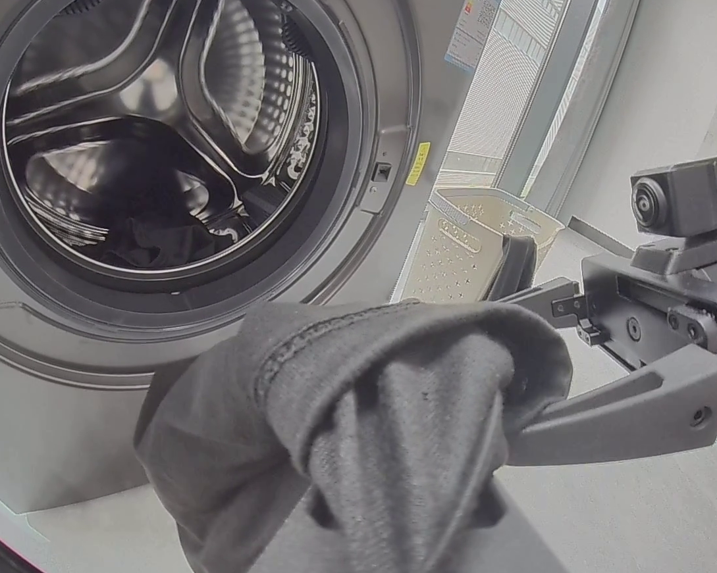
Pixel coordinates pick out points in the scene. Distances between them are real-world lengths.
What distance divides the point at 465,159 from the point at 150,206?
1.500 meters

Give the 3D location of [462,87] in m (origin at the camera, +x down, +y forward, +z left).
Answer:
(-0.226, 0.336, -0.117)

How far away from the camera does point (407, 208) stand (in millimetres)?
415

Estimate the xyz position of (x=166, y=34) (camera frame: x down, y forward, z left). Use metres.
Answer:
(-0.314, 0.344, 0.265)

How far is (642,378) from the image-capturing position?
0.255 ft

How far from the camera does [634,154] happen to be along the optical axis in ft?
5.261

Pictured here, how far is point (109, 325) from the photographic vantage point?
0.885 ft

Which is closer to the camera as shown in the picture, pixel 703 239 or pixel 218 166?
pixel 703 239

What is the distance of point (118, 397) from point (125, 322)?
95 millimetres

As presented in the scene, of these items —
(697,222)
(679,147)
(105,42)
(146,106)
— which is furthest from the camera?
(679,147)

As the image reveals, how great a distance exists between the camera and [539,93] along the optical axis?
153.8 centimetres

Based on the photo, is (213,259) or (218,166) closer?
(213,259)

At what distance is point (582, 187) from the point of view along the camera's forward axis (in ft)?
6.351

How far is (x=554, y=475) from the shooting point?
606 mm

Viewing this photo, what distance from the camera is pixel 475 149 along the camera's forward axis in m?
1.587

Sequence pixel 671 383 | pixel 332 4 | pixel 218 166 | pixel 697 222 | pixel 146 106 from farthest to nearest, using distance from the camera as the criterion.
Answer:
1. pixel 218 166
2. pixel 146 106
3. pixel 332 4
4. pixel 697 222
5. pixel 671 383

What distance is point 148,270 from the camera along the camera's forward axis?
343 millimetres

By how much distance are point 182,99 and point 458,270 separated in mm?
614

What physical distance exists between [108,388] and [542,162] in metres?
2.189

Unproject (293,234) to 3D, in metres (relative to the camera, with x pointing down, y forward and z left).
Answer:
(-0.056, 0.377, 0.072)

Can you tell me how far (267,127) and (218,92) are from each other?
11.6cm

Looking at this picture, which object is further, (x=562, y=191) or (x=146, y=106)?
(x=562, y=191)

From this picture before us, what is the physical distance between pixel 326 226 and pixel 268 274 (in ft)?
0.259
